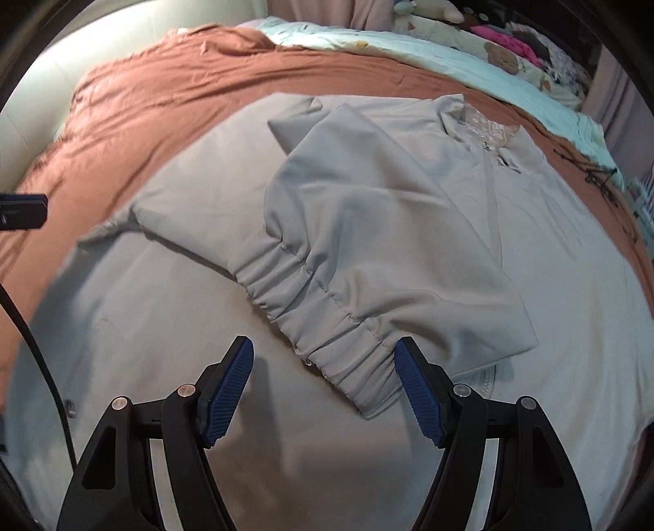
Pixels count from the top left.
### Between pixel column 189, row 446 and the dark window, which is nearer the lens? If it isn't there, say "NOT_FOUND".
NOT_FOUND

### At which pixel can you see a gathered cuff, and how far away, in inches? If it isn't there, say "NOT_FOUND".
column 327, row 335, 4.8 in

